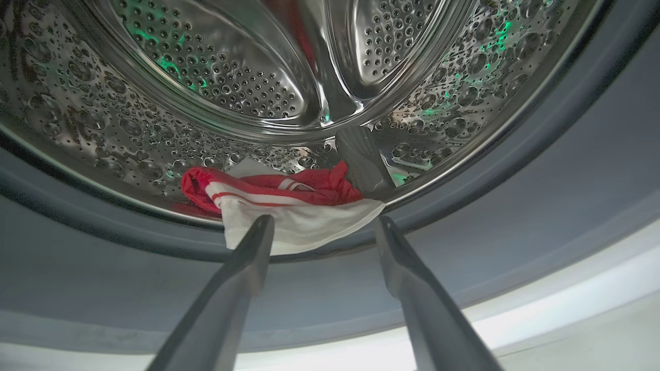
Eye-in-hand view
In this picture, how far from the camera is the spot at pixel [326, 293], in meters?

0.133 m

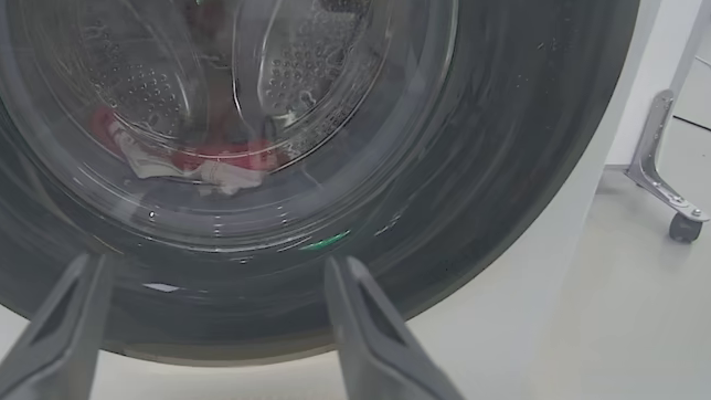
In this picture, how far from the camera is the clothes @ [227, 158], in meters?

0.448 m

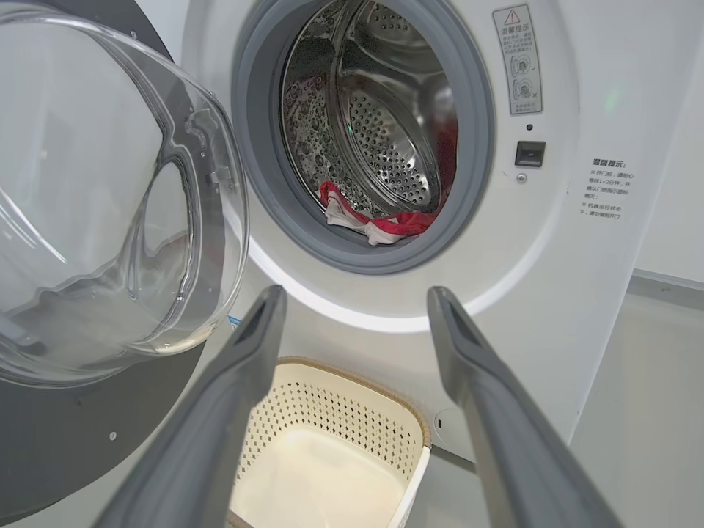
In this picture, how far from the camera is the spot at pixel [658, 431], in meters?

0.552 m

